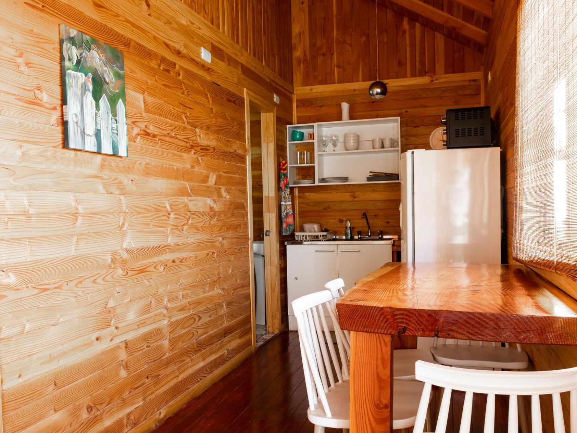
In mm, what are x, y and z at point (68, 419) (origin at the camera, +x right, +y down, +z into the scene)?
(-946, 871, 2045)

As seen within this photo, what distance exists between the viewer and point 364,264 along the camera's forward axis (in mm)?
4480

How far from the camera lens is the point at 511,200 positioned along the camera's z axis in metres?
2.87

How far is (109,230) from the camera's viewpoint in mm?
2329

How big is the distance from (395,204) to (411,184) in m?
1.75

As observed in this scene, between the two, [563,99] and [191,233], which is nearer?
[563,99]

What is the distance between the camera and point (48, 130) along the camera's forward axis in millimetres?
1999

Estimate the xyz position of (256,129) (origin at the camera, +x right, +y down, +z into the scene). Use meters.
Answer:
(-0.36, -0.98, 5.33)

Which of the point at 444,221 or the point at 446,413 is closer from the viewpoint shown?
the point at 446,413

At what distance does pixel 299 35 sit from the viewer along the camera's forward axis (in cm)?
535

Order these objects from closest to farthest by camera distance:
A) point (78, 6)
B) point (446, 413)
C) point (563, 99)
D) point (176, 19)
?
point (446, 413) → point (563, 99) → point (78, 6) → point (176, 19)

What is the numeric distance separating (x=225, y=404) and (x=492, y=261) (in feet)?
6.42

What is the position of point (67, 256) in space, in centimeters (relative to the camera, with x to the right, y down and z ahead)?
(-96, 17, 206)

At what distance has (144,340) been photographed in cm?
258

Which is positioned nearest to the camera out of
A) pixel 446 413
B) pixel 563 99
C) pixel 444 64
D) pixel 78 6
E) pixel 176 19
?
pixel 446 413

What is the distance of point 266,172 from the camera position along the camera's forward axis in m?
4.66

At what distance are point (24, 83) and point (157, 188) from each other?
97 cm

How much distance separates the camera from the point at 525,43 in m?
2.16

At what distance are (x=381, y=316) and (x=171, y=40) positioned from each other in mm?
2270

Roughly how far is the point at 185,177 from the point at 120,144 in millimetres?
648

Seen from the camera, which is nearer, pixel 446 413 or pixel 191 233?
pixel 446 413

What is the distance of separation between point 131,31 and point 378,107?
3156mm

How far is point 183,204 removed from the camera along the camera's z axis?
298cm
